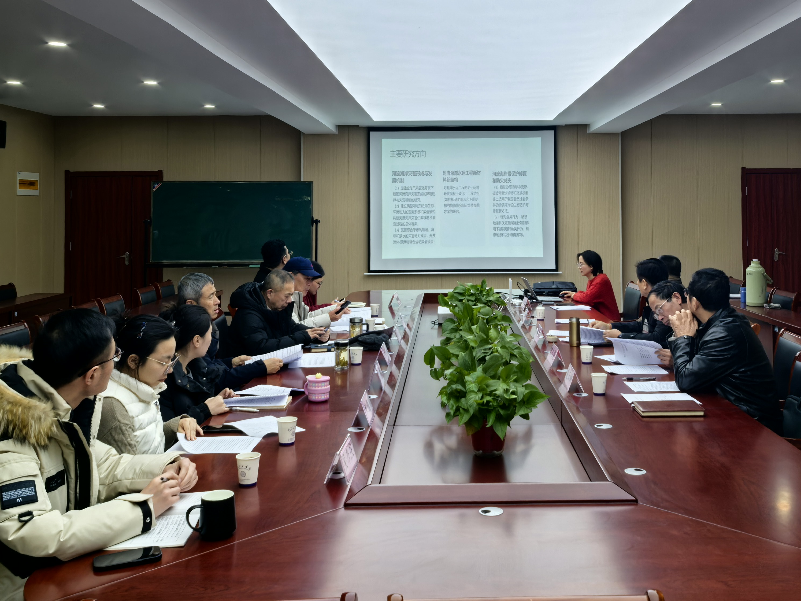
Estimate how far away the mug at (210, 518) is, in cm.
211.5
